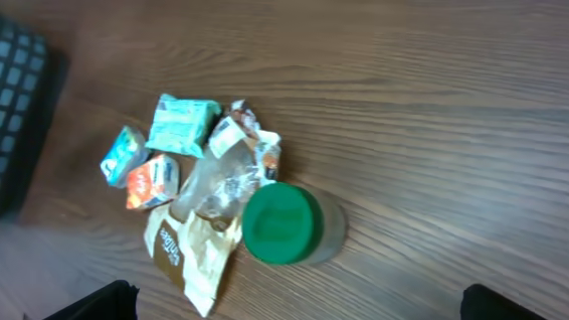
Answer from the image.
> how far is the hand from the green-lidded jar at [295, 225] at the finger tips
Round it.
0.16 meters.
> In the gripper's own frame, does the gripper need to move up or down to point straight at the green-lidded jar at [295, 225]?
Down.
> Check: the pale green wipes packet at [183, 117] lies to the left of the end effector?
Yes.
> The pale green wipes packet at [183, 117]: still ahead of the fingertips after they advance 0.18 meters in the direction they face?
Yes.
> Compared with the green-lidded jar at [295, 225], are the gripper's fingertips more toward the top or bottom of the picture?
Bottom.
